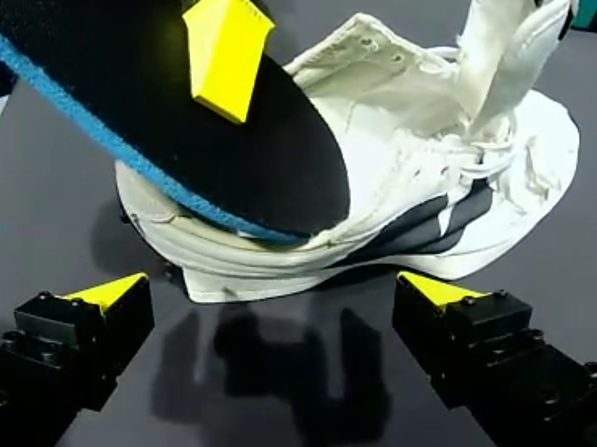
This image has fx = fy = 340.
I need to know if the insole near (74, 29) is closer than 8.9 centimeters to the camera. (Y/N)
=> Y
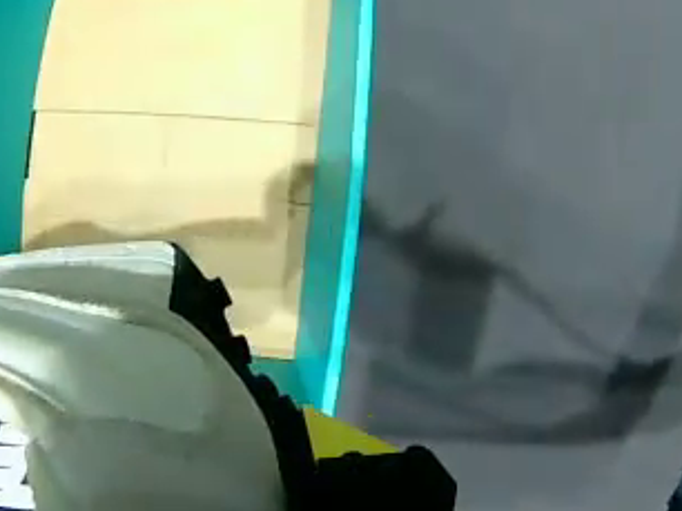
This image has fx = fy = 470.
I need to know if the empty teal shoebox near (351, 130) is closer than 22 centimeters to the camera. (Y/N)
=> N
